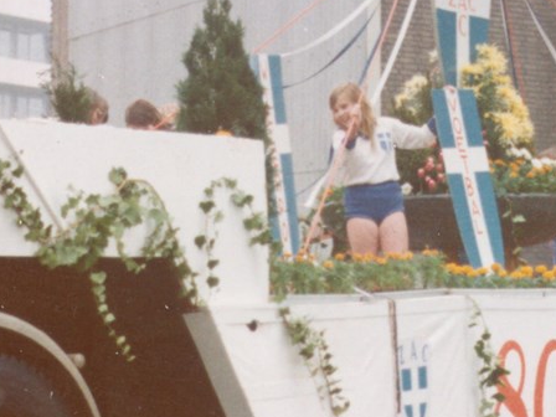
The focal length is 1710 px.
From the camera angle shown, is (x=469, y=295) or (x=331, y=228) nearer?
(x=469, y=295)

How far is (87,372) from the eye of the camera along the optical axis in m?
6.37

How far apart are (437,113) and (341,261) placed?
279cm

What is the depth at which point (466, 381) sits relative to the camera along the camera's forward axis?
302 inches

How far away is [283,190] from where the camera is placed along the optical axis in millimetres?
11472

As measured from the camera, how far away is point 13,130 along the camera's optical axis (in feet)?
18.5

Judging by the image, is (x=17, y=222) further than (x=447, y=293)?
No

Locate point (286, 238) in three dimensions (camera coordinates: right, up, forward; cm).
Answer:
(5, -19, 1062)

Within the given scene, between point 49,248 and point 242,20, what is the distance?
49.7 ft

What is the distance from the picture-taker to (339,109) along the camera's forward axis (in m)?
10.5

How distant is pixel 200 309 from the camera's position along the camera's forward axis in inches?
247

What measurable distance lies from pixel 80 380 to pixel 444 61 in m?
6.42

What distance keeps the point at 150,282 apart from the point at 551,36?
21.2m

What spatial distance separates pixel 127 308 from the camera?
6379 millimetres

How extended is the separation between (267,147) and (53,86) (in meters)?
7.45

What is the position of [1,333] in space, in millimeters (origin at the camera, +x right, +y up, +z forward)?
(-909, -410, 5614)

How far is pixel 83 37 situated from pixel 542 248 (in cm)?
754

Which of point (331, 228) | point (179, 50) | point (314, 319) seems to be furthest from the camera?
point (179, 50)

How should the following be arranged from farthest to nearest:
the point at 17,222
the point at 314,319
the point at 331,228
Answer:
the point at 331,228 → the point at 314,319 → the point at 17,222

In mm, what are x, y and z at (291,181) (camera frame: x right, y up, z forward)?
(89, 181, 11679)

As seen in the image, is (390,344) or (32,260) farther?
(390,344)

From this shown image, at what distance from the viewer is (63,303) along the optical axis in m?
6.16

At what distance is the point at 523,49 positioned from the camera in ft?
83.5
